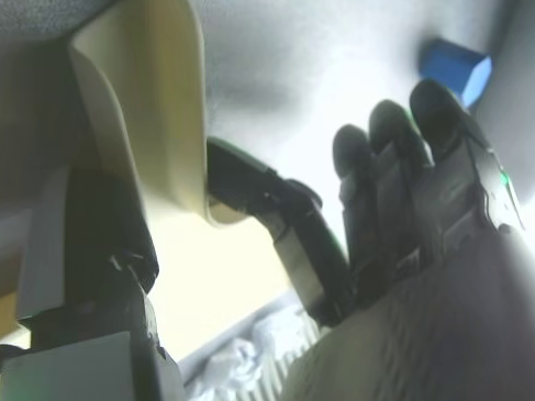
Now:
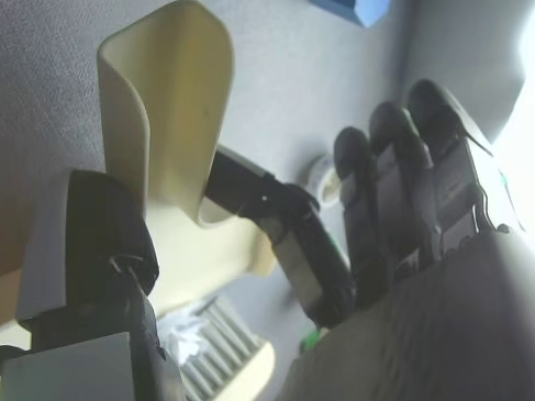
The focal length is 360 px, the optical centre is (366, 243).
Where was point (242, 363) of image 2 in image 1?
hidden
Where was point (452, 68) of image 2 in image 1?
[506, 135]
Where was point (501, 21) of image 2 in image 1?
out of view
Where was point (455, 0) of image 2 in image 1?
[514, 86]
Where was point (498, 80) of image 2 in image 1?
out of view
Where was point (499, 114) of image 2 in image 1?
out of view
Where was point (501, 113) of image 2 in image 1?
out of view
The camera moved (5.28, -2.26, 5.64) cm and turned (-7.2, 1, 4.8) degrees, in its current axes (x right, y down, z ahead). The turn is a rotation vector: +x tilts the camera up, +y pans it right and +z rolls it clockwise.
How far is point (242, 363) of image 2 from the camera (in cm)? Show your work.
In image 1: hidden, so can't triangulate
Depth by eye ≈ 28.8 cm
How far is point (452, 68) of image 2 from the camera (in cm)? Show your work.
In image 1: (506, 135)
Lens distortion: small
Corrected for the turn = (506, 135) rotated by (7.2, -1, -4.8) degrees = (494, 73)
Disparity in x = 494 - 452 = 42 px
Pixels from centre = 494 - 366 = 128 px
Depth = (focal length · move right - pixels from centre · move ahead) / disparity = (360 · 5.28 - 128 · 5.64) / 42 = (1900.8 - 721.92) / 42 = 1178.88 / 42 = 28.1 cm
